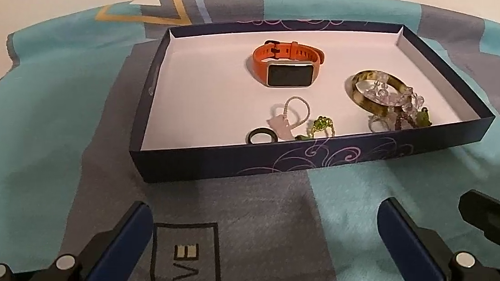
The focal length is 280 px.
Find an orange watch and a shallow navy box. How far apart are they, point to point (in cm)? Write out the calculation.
Orange watch: pixel (281, 64), depth ≈ 24.1 cm
Shallow navy box: pixel (200, 72), depth ≈ 27.4 cm
Difference in the image plane ≈ 7.9 cm
Depth difference = 27.4 - 24.1 = 3.3 cm
Straight-line distance = sqrt(difference in the image plane^2 + depth difference^2) = sqrt(7.9^2 + 3.3^2) = 8.6 cm
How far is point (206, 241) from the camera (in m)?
0.151
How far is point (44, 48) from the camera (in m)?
0.332
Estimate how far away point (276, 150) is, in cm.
17.1
